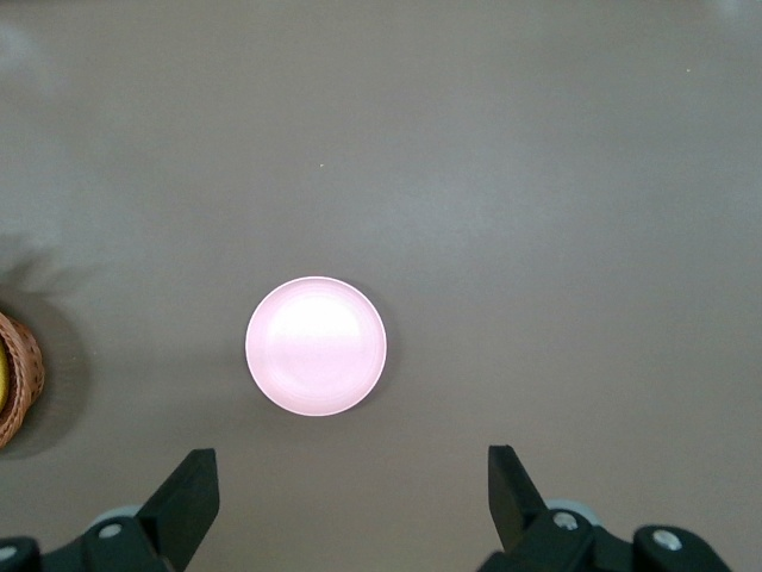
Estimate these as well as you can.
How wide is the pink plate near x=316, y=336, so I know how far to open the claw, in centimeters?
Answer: 19.8 cm
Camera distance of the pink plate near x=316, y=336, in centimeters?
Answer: 66.1 cm
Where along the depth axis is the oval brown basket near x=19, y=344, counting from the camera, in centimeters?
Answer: 59.7 cm
